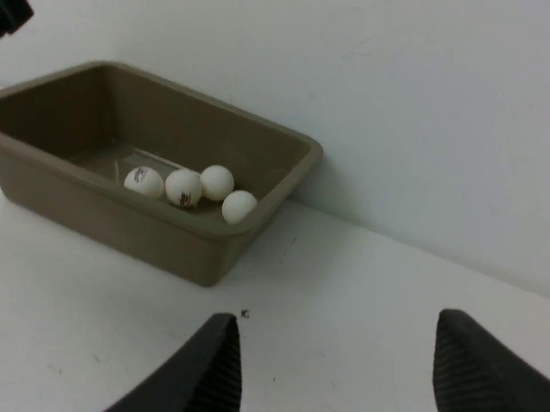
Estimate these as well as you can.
<question>Given 50 millimeters, is the spot at pixel (157, 379) nearer the camera than that?
a) No
b) Yes</question>
<answer>a) No</answer>
<question>Estimate how far from the lens the spot at pixel (219, 354) is.
a) 60 millimeters
b) 97 millimeters</question>
<answer>b) 97 millimeters</answer>
<question>Say which is nearer to the lens: the spot at pixel (82, 331) or the spot at pixel (158, 191).
a) the spot at pixel (82, 331)
b) the spot at pixel (158, 191)</question>
<answer>a) the spot at pixel (82, 331)</answer>
<question>i need the depth for the spot at pixel (259, 31)
a) 344 millimeters
b) 990 millimeters
c) 583 millimeters
d) 202 millimeters</question>
<answer>c) 583 millimeters</answer>
<question>Distance of the spot at pixel (342, 337) from camera < 1200 millimeters?
a) Yes
b) No</question>
<answer>a) Yes</answer>
